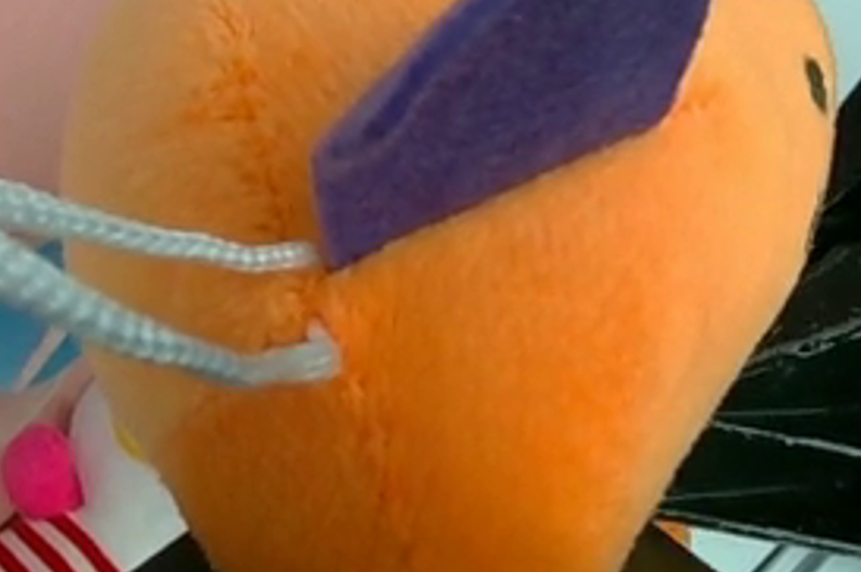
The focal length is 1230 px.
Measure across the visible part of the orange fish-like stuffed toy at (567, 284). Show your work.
Real size ≈ 6.3 cm
Endpoints: (199, 536), (835, 101)
Size in the image = √((835 - 199)² + (536 - 101)²) = 771 px
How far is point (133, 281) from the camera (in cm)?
8.3
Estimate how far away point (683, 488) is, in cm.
23.5
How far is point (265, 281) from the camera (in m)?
0.08
